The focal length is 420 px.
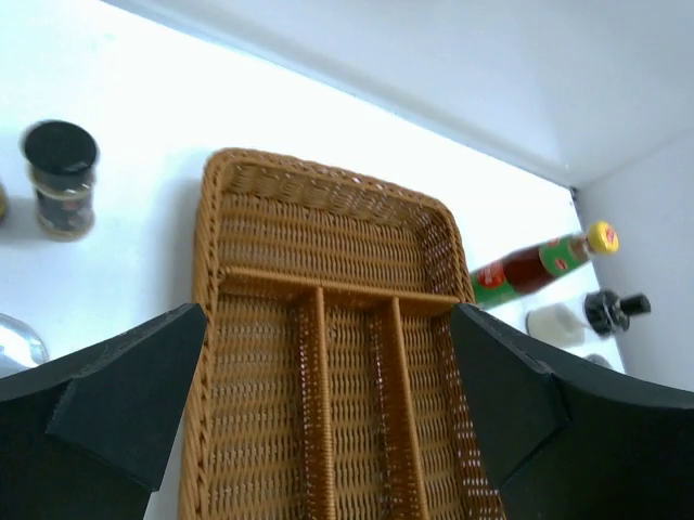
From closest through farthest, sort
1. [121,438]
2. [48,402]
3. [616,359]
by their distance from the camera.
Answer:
1. [48,402]
2. [121,438]
3. [616,359]

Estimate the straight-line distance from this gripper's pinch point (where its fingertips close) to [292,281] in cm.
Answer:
21.5

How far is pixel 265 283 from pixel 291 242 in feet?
0.293

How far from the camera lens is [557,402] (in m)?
0.077

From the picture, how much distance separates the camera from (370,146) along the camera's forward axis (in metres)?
0.571

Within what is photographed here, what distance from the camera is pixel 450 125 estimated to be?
27.25 inches

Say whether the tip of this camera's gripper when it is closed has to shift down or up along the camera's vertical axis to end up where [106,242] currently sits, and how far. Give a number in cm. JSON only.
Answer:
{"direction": "up", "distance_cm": 3.7}

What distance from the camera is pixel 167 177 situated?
16.08 inches

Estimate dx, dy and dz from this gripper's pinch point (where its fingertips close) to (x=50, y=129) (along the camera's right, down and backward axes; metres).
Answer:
(-0.180, -0.104, -0.117)

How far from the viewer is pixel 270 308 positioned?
402 mm

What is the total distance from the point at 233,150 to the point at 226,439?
0.816 ft

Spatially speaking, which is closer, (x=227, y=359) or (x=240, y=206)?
(x=227, y=359)

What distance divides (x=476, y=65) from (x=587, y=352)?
0.459 m

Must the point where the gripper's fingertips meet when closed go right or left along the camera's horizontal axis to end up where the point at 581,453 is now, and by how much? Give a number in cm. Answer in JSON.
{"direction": "right", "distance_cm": 4.5}

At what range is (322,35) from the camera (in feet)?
1.744

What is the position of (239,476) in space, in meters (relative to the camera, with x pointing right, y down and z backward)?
(-0.080, 0.168, -0.335)

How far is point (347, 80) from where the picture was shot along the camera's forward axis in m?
0.601

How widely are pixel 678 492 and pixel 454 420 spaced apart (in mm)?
420

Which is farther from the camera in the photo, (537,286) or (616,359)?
(616,359)

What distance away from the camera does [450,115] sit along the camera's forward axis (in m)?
0.664

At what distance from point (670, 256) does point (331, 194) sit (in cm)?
62.1

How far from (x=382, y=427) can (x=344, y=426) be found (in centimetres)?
4.0

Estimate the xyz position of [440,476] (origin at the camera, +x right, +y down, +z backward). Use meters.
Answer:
(0.102, 0.211, -0.422)

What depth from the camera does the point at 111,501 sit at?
9.1 cm

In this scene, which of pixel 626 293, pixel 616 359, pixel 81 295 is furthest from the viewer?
pixel 626 293

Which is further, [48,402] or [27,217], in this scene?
[27,217]

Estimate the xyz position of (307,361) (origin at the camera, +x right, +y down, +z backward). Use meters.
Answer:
(-0.028, 0.085, -0.376)
